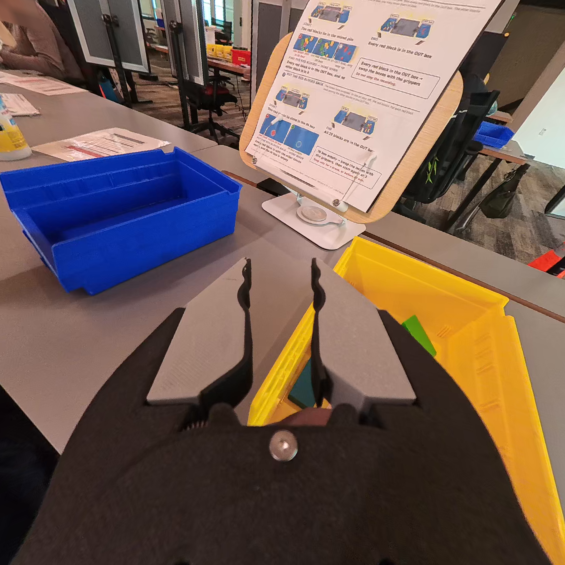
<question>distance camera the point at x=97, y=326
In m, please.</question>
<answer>Close to 0.311 m.</answer>
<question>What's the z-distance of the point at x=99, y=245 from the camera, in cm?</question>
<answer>29.8 cm or so.</answer>
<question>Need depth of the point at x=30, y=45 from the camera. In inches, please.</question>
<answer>49.2 in from the camera.</answer>
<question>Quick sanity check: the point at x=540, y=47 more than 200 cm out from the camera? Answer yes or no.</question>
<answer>yes</answer>
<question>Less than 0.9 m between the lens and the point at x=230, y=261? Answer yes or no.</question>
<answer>yes</answer>
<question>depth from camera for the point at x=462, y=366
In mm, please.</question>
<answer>The depth is 310 mm.</answer>
